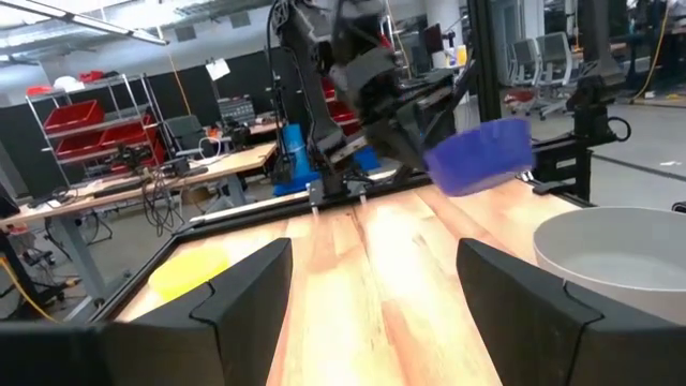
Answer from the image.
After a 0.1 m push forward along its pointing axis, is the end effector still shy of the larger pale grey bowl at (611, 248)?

Yes

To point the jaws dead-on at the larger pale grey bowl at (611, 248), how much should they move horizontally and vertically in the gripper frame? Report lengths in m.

right 0.286, down 0.130

